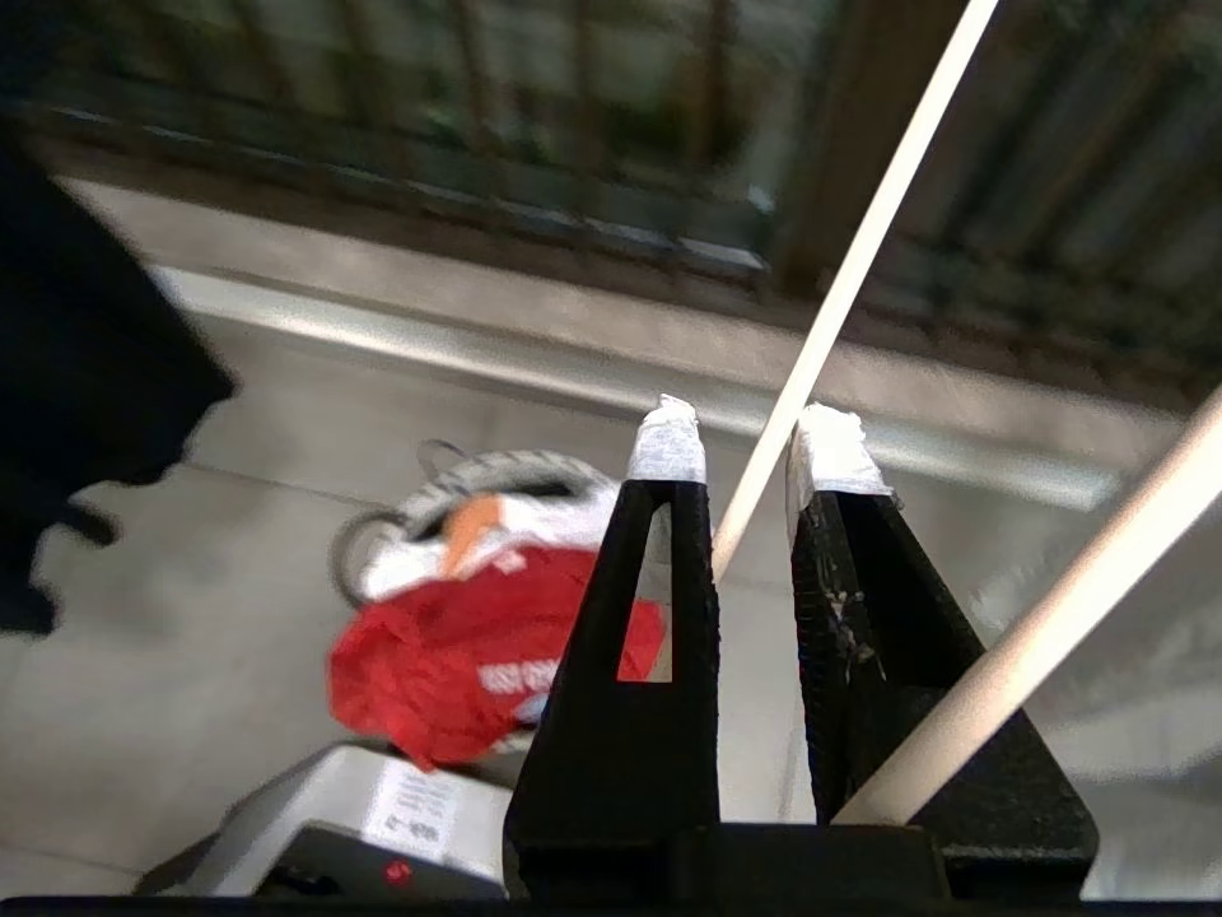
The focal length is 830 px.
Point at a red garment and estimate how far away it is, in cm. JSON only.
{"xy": [448, 651], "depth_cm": 94.3}
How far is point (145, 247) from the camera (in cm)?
120.2
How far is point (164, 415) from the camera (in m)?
0.812
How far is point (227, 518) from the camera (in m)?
1.326
